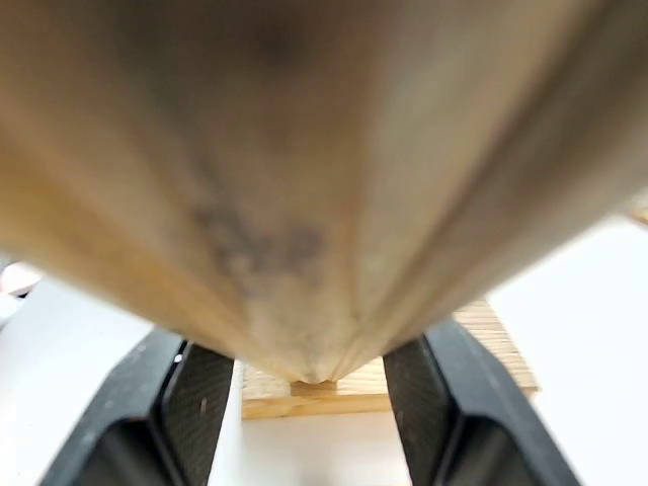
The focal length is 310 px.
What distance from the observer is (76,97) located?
0.095 ft

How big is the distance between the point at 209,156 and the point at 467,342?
2.38 inches

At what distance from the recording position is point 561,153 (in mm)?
35

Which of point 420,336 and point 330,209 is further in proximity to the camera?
point 420,336

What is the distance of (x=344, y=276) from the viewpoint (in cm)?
5.0

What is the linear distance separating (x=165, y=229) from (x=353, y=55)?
0.101 feet

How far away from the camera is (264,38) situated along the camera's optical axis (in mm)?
28

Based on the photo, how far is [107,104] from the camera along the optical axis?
30 millimetres

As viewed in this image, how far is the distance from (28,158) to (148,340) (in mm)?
46

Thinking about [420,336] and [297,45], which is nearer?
[297,45]

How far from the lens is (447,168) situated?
1.42 inches

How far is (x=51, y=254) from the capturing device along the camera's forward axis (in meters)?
0.04

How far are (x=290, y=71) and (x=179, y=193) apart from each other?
0.02m

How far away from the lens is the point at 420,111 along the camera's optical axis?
0.03 meters

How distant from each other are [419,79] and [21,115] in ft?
0.13

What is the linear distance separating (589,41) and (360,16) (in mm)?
21

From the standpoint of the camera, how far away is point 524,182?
0.04 meters

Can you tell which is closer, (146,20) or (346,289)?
(146,20)

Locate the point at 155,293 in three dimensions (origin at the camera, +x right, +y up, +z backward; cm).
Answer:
(-2.6, -0.5, -5.1)

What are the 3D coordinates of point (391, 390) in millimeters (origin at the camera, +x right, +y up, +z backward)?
(20, -35, -82)

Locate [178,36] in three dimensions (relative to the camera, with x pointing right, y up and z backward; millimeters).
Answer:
(-12, 20, -27)
